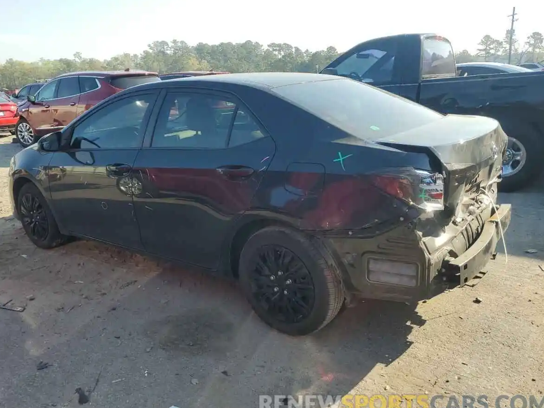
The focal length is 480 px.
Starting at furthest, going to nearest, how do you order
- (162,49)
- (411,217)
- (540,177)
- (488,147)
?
1. (162,49)
2. (540,177)
3. (488,147)
4. (411,217)

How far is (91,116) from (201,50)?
5774 cm

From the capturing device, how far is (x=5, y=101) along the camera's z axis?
14.8 m

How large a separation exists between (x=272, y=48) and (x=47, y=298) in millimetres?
45452

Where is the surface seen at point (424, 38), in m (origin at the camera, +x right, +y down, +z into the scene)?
(2.12, -2.31, 6.68)

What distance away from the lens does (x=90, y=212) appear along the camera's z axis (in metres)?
4.16

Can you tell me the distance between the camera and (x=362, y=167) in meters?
2.68

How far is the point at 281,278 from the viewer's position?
10.1 feet

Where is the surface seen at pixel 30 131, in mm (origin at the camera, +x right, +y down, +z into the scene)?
(-6180, -1851, 12155)

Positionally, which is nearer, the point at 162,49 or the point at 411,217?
the point at 411,217

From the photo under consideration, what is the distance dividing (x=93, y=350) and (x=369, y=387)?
70.4 inches

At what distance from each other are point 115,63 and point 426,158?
8099 centimetres

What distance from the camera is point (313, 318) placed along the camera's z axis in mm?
3008

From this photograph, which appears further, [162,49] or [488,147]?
[162,49]

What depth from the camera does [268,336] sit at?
3232 millimetres

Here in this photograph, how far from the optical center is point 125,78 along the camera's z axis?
34.8 feet

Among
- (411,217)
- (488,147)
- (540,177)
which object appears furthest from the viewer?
(540,177)

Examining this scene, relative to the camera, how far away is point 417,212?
259 centimetres

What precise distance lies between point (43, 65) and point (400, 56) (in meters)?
76.1

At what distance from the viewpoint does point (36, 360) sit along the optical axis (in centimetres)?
304

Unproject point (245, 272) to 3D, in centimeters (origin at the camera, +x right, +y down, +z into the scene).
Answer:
(-18, 47, 325)

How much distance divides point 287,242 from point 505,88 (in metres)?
4.36
